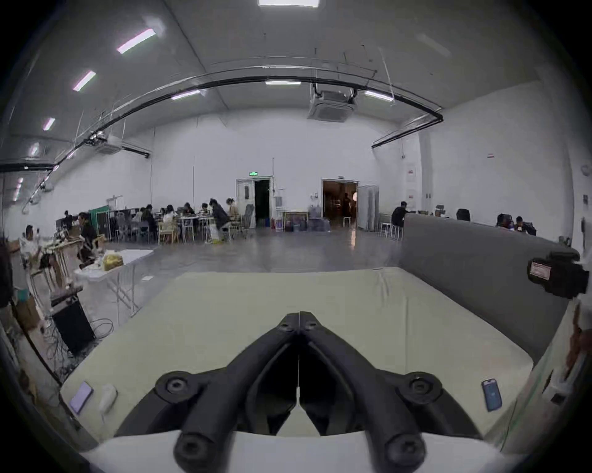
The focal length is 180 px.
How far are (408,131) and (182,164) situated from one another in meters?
9.147

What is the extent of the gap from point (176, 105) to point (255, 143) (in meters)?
3.970

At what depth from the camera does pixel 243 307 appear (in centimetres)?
92.2

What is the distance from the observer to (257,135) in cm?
649.6

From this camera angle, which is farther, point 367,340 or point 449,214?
point 449,214

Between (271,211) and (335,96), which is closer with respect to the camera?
(335,96)

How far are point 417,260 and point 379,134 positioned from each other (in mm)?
8197

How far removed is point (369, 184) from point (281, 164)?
3.974 m

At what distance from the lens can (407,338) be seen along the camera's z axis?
0.608m

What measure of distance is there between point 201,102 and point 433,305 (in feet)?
28.275

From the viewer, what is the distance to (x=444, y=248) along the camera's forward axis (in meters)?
0.930

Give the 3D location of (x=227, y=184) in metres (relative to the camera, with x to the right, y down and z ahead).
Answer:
(-2.882, -2.190, 6.755)

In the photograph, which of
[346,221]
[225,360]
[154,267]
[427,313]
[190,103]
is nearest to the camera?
[225,360]

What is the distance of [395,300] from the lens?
0.942m

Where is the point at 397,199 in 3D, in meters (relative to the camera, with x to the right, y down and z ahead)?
(4.880, -1.840, 7.479)

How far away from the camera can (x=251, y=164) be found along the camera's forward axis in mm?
6713

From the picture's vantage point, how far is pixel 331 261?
335.2cm

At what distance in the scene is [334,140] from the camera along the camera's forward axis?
6.827 metres

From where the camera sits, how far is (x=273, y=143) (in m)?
6.631

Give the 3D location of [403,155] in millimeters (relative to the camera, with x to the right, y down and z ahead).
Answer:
(5280, -3994, 7001)

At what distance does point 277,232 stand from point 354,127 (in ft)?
19.512

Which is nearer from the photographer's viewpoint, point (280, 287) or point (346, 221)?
point (280, 287)

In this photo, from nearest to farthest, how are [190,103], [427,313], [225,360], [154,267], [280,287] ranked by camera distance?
[225,360]
[427,313]
[280,287]
[154,267]
[190,103]
